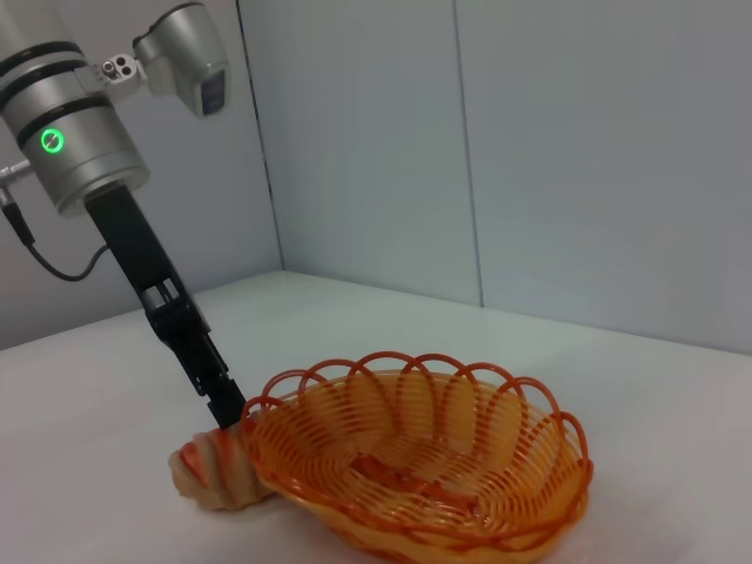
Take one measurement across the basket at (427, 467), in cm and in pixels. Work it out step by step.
True size: about 17.4 cm
Opposite edges: (249, 450), (593, 467)
Size in the image = sqrt((593 - 249)^2 + (467 - 450)^2) = 344 px
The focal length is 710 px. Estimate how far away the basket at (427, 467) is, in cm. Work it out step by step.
Depth = focal length * true size / size in the image = 710 * 17.4 / 344 = 35.9 cm
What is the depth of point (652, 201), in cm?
53.1
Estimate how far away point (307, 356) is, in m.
0.647
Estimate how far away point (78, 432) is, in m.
0.551
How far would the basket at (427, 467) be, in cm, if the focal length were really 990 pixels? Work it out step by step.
Depth = focal length * true size / size in the image = 990 * 17.4 / 344 = 50.1 cm
